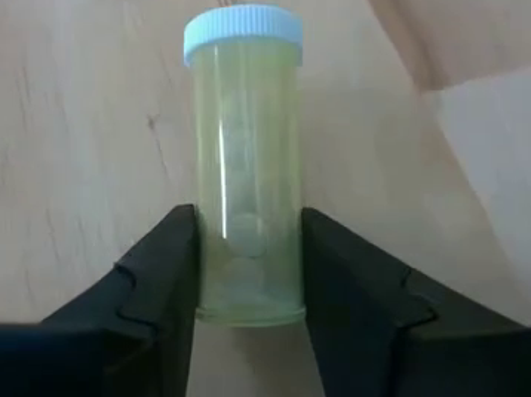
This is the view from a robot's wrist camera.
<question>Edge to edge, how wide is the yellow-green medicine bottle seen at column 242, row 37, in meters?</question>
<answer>0.021 meters.</answer>
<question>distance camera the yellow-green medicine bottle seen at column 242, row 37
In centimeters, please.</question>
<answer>9.7 centimeters.</answer>
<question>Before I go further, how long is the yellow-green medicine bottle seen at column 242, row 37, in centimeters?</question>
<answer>6.2 centimeters.</answer>
